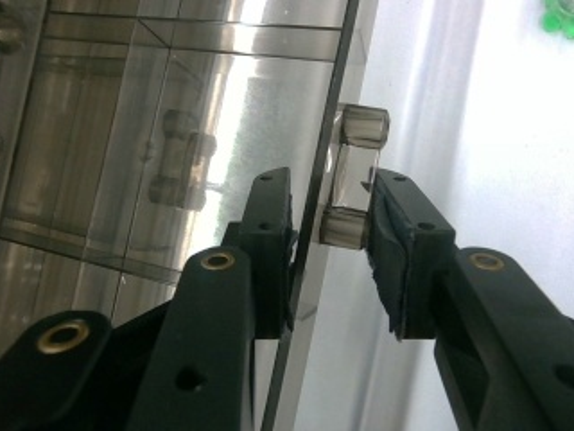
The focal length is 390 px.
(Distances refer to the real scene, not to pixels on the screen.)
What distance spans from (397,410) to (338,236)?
0.075 m

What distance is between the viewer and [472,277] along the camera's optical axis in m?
0.069

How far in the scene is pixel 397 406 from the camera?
131 millimetres

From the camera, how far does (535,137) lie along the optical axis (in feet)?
0.403

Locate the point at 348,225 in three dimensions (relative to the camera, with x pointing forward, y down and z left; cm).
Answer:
(9.4, 0.2, -1.5)

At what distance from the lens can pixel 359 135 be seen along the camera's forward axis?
0.094 m

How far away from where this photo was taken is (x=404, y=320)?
0.259ft

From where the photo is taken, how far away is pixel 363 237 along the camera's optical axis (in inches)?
3.70

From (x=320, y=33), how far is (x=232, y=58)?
0.038 meters

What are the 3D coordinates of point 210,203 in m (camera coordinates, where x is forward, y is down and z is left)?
(0.160, -0.005, 0.031)

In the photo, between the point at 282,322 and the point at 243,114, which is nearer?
the point at 282,322

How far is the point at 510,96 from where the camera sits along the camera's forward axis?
12.7 centimetres

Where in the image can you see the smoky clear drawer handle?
(352, 175)

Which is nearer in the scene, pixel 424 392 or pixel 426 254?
pixel 426 254

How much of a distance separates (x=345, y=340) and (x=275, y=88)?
0.099 m

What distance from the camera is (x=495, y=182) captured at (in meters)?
0.126

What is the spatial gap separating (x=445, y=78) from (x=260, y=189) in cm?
8.1

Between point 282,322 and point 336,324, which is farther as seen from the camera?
point 336,324
